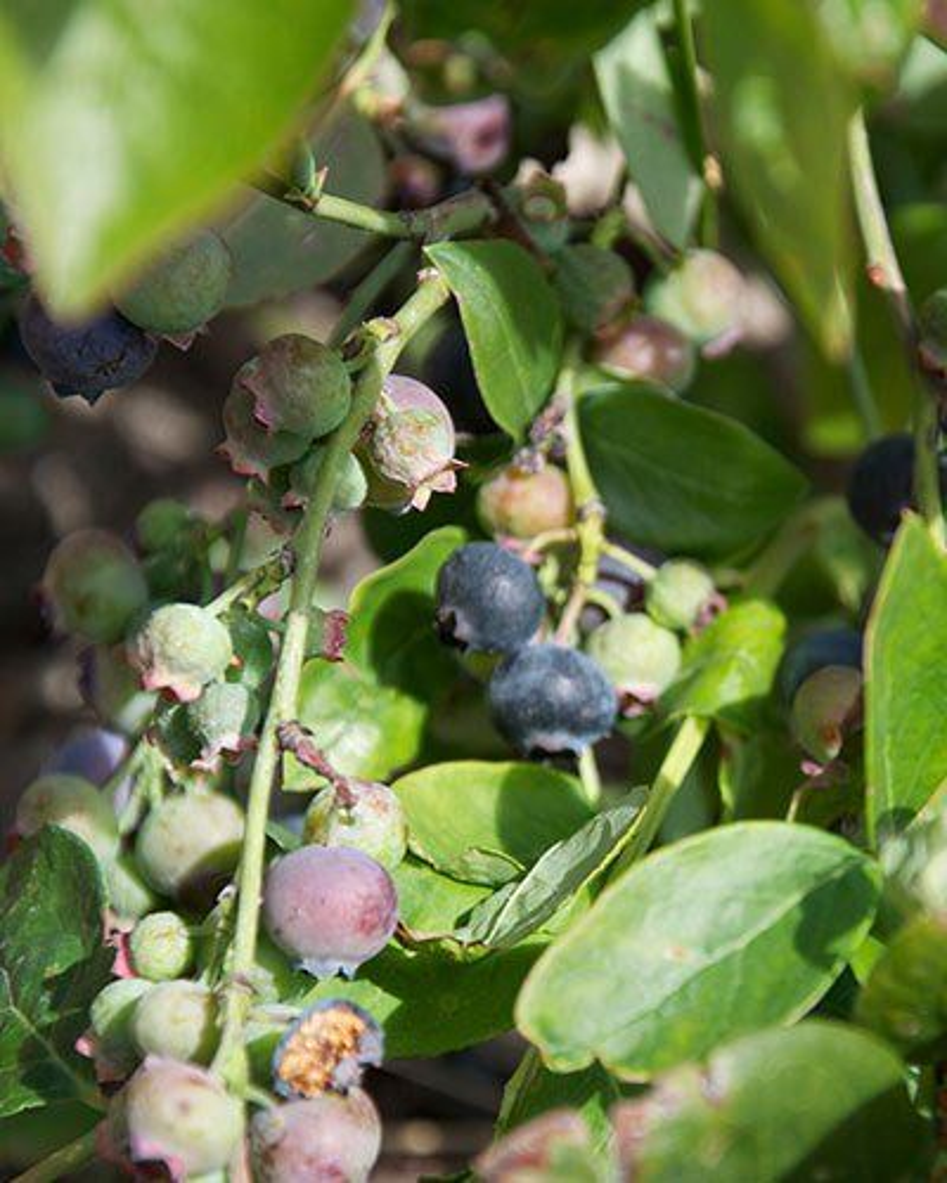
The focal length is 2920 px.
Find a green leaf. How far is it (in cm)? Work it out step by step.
Pixel: (701, 949)
Opposite edges: (526, 1035), (872, 864)
Apparent size = √((872 - 526)² + (1035 - 864)²) = 386 px
Actual size ≈ 3.6 cm
Depth = focal length · actual size / apparent size = 2920 · 3.6 / 386 = 27.2 cm
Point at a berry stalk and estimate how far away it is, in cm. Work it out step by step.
Pixel: (292, 656)
Opposite edges: (214, 1061), (427, 273)
Apparent size = √((427 - 214)² + (1061 - 273)²) = 816 px
Actual size ≈ 8.2 cm
Depth = focal length · actual size / apparent size = 2920 · 8.2 / 816 = 29.3 cm
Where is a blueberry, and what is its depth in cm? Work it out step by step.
Pixel: (86, 351)
Opposite edges: (20, 334), (150, 365)
Apparent size = √((150 - 20)² + (365 - 334)²) = 134 px
Actual size ≈ 1.4 cm
Depth = focal length · actual size / apparent size = 2920 · 1.4 / 134 = 30.5 cm
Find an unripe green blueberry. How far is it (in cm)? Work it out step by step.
Pixel: (408, 445)
Opposite edges: (406, 507), (413, 379)
Apparent size = √((413 - 406)² + (507 - 379)²) = 128 px
Actual size ≈ 1.3 cm
Depth = focal length · actual size / apparent size = 2920 · 1.3 / 128 = 29.7 cm
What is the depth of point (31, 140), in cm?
20.2
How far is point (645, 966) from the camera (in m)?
0.270
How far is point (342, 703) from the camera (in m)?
0.341
